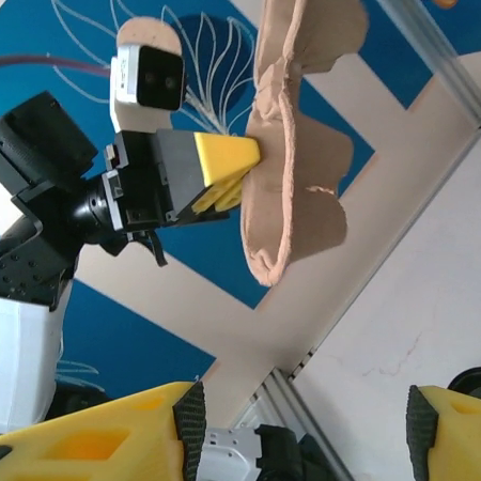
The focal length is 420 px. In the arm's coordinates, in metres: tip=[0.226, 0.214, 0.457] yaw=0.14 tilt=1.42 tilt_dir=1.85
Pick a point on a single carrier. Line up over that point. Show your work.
Single carrier: pixel (293, 156)
Spot straight below the gripper: right of the image
Offset right in the image ≈ -0.007 m
Offset up in the image ≈ 0.129 m
Image right, in the arm's axes = (cos(yaw), sin(yaw)) = (cos(0.14), sin(0.14)) = (0.990, 0.140)
Image up, in the arm's axes = (-sin(yaw), cos(yaw)) = (-0.140, 0.990)
Move = offset right × image right + offset up × image up = -0.007 × (0.990, 0.140) + 0.129 × (-0.140, 0.990) = (-0.025, 0.127) m
New position = tip + move = (0.226, 0.214) + (-0.025, 0.127) = (0.201, 0.341) m
Distance to move = √((-0.025)² + 0.127²) = 0.129 m
Already lined up (within 0.02 m)? 0.129 ≥ 0.02, so no
